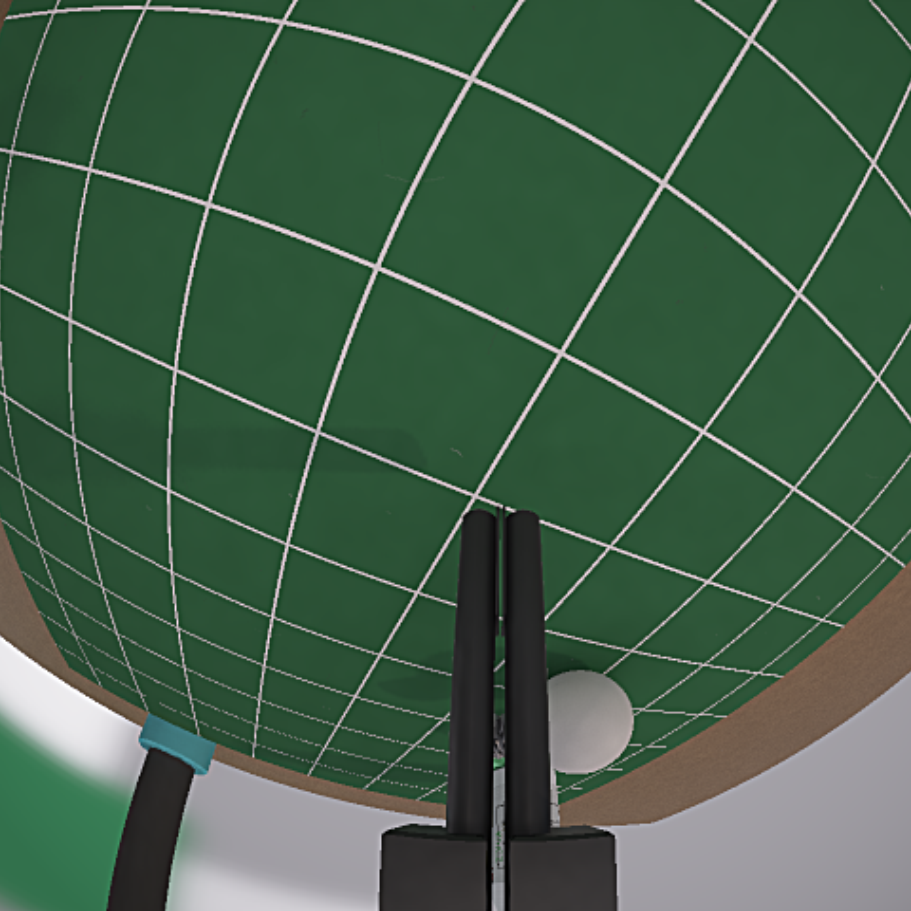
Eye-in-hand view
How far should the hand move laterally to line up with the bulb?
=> It comes to 0.04 metres right.
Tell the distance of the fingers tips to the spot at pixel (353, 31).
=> Close to 0.15 metres.
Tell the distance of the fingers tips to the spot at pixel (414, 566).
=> Around 0.06 metres, I'd say.
